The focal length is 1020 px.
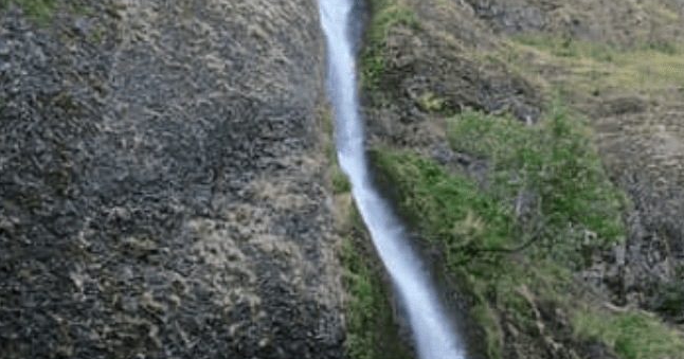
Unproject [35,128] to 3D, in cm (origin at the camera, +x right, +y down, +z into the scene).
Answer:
(-377, -62, 1301)

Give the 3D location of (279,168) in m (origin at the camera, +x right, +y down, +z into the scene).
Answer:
(-0.90, -0.15, 14.79)

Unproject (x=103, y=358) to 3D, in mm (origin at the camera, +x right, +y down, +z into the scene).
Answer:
(-2542, 1916, 11077)

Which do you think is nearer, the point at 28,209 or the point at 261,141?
the point at 28,209

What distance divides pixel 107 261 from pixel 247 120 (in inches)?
157

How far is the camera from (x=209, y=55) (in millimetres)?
16123

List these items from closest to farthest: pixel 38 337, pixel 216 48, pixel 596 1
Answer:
1. pixel 38 337
2. pixel 216 48
3. pixel 596 1

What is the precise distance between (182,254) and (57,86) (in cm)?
297

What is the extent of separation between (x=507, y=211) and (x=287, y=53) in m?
4.81

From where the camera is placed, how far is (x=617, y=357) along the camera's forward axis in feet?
59.5

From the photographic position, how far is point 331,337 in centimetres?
1250

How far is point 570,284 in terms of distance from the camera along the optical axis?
782 inches

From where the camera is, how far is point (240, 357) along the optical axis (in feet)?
38.8

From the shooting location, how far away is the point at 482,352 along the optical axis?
51.1 ft

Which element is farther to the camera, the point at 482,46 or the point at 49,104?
the point at 482,46

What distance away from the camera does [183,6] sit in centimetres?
1695

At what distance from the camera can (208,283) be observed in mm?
12465

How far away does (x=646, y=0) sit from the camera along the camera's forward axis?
34.7 m

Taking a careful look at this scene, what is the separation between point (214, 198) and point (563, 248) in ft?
21.1

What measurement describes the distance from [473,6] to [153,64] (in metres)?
16.8

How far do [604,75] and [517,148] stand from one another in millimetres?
11518

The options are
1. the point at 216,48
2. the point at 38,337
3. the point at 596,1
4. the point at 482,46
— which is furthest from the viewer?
the point at 596,1
